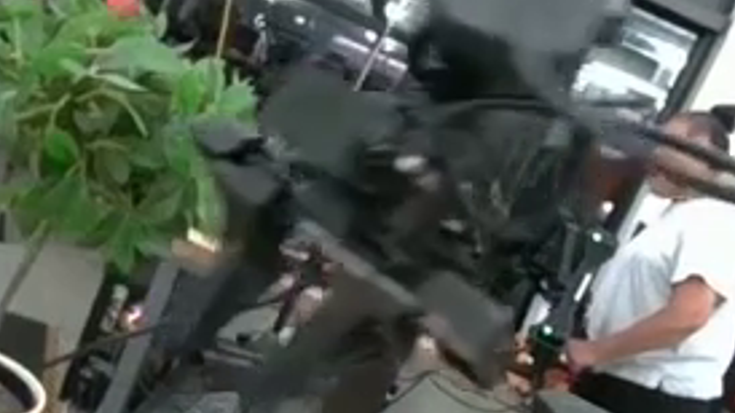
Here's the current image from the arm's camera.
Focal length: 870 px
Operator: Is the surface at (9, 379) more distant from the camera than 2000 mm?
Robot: no
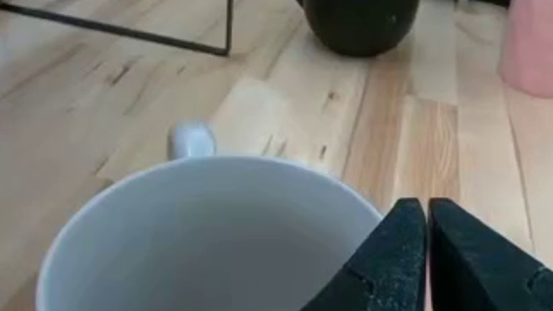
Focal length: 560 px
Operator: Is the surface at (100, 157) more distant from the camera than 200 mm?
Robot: yes
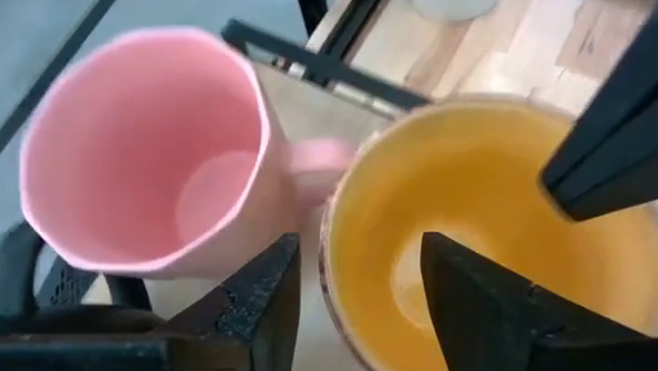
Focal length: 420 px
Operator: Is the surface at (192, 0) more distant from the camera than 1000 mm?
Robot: yes
